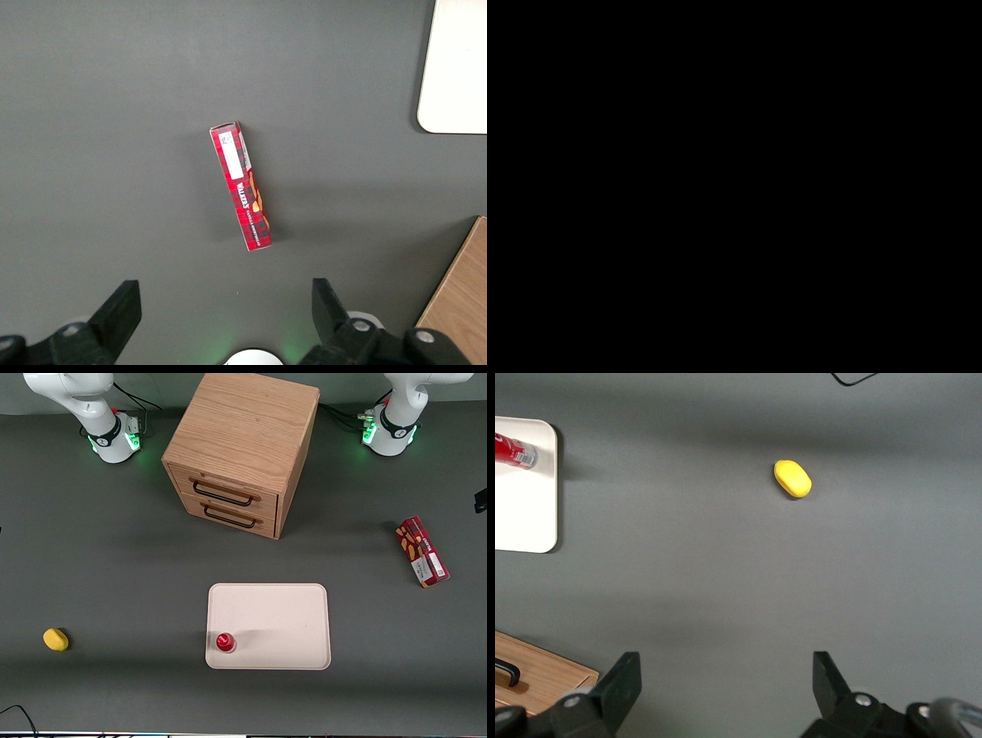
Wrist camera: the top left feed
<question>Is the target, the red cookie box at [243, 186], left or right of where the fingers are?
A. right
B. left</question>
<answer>A.</answer>
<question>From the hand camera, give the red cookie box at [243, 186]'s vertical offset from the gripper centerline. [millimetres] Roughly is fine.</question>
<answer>up 2 millimeters</answer>
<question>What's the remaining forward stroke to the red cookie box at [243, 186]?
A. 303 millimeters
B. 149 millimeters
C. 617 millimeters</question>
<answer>A.</answer>
